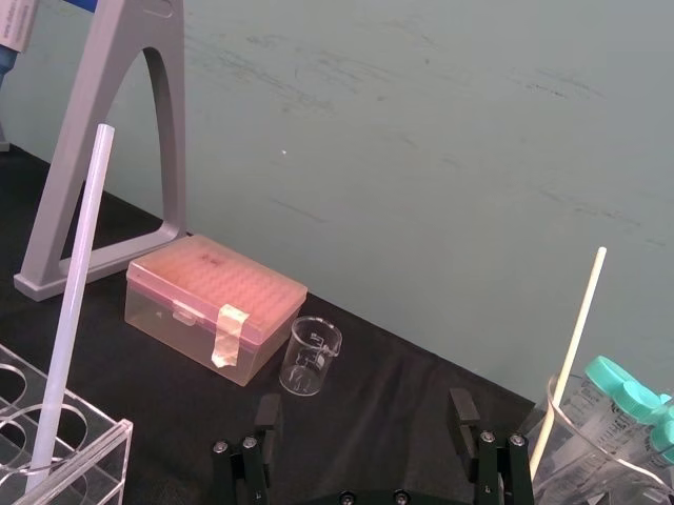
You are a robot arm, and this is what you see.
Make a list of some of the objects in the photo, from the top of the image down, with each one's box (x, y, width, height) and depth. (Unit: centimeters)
1. gray pipette stand: [15, 0, 171, 301], 27.4 cm
2. white plastic rod: [26, 124, 89, 368], 16.5 cm
3. pink pipette tip box: [125, 236, 183, 150], 28.8 cm
4. small glass beaker: [279, 316, 63, 80], 33.3 cm

